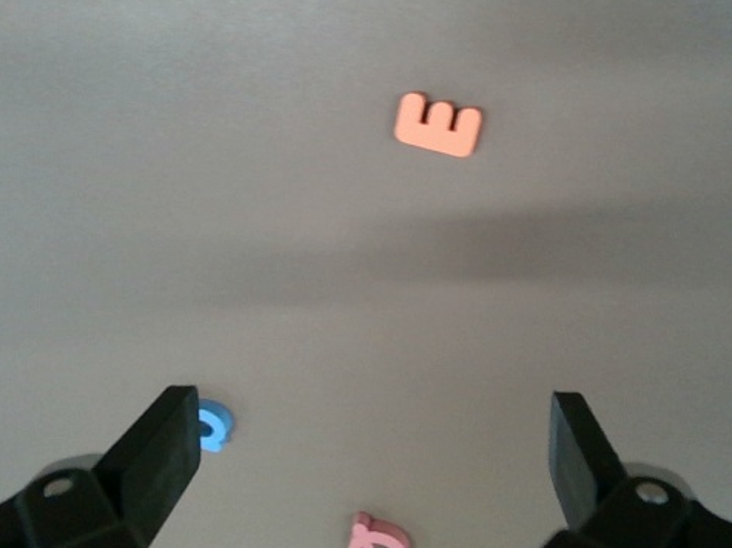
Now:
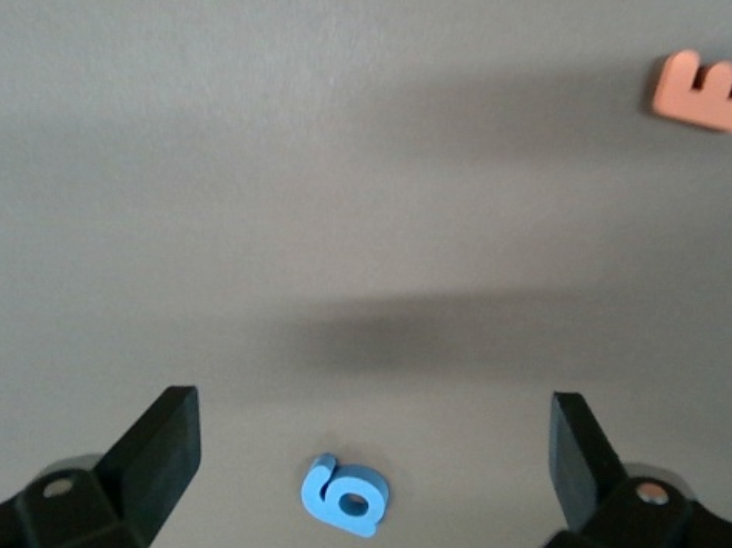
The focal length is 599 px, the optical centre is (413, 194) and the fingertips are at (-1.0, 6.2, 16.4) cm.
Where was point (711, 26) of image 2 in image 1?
[436, 72]
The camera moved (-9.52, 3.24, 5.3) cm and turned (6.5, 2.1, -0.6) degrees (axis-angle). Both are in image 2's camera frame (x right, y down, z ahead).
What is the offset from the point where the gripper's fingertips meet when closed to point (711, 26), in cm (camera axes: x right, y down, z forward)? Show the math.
Same point in image 1: (436, 72)
Lens distortion: small
Corrected for the turn = (436, 72) rotated by (-6.5, -2.1, 0.6) degrees = (415, 142)
Shift in x = 415 - 711 = -296 px
Pixels from centre = 415 - 413 = 2 px
Depth = (focal length * move right - pixels from centre * move ahead) / shift = (599 * (-9.52) - 2 * 5.3) / (-296) = (-5702.48 - 10.6) / (-296) = -5713.08 / (-296) = 19.3 cm
Right of the camera = (x - centre x) * depth / focal length = (711 - 413) * 19.3 / 599 = 9.6 cm
Down from the camera = (y - centre y) * depth / focal length = (26 - 194) * 19.3 / 599 = -5.4 cm
Offset = (right, down, depth) - fingertips = (9.6, -5.4, 19.3) - (-1.0, 6.2, 16.4) = (10.6, -11.6, 2.9) cm
Between the fingers? no
